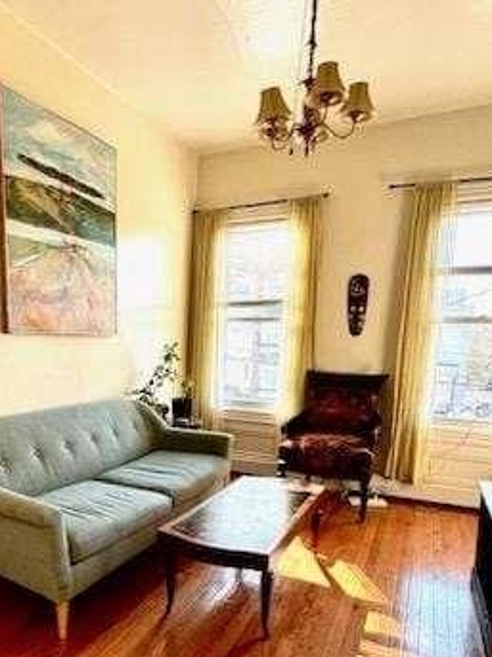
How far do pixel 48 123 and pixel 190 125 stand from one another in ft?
5.20

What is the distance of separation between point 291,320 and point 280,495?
2.08 meters

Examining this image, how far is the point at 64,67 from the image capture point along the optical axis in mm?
3394

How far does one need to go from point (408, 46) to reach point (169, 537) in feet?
10.2

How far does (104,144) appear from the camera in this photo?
12.2 feet

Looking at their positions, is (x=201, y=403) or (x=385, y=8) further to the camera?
(x=201, y=403)

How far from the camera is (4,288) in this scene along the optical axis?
2.81 metres

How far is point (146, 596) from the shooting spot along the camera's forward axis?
2.37 m

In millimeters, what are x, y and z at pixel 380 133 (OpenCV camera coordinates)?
(1002, -1469, 4658)

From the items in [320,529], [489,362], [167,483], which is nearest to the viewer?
[167,483]

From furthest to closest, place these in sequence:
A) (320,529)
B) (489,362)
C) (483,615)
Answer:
(489,362)
(320,529)
(483,615)

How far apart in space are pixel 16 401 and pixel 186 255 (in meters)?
2.52

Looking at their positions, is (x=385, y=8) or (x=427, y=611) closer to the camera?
(x=427, y=611)

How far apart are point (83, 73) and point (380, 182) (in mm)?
2397

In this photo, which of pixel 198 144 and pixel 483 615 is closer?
pixel 483 615

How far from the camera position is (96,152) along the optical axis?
3621 millimetres

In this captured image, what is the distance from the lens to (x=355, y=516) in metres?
3.82

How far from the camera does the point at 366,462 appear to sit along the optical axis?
3727mm

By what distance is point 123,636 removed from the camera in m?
1.99

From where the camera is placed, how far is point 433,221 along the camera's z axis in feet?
14.3

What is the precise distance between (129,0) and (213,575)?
3037 millimetres

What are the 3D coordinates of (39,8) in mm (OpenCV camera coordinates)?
(-1110, -1640, 2937)

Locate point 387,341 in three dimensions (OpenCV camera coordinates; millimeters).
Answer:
(1131, 156, 4519)
